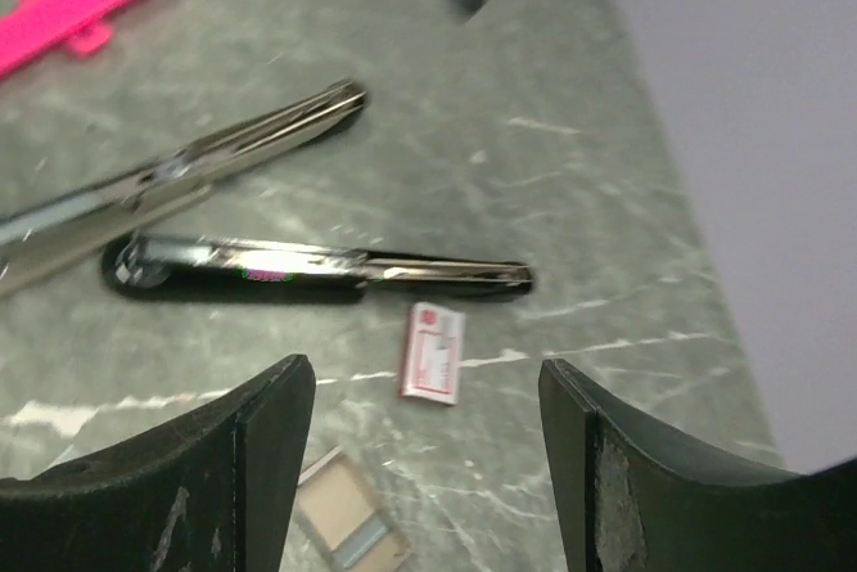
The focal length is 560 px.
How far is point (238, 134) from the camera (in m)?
0.367
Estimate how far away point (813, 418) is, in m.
0.515
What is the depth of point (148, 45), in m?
0.386
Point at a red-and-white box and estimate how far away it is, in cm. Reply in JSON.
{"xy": [428, 379], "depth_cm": 38.2}
